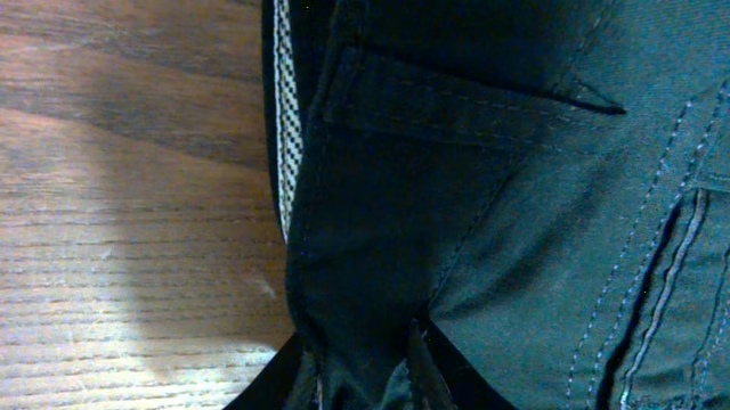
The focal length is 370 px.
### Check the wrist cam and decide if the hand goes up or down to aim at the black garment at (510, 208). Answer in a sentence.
That's a move up.

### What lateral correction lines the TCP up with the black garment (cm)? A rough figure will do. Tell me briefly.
Looks like 4 centimeters right.

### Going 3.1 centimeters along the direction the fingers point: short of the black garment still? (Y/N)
N.

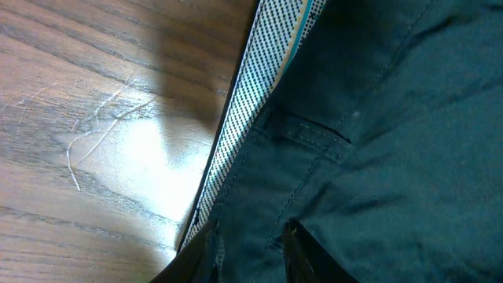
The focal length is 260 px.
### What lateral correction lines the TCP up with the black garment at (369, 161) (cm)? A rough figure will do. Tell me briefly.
Looks like 7 centimeters right.

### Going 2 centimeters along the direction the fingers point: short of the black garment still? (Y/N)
Y.

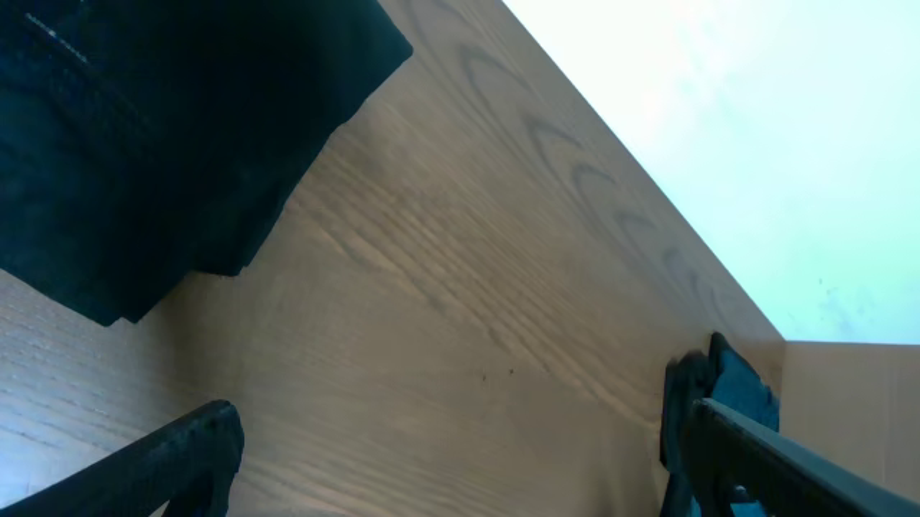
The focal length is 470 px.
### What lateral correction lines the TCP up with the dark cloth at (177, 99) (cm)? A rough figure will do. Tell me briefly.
Looks like 15 centimeters left.

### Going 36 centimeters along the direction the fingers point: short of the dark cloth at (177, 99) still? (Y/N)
N.

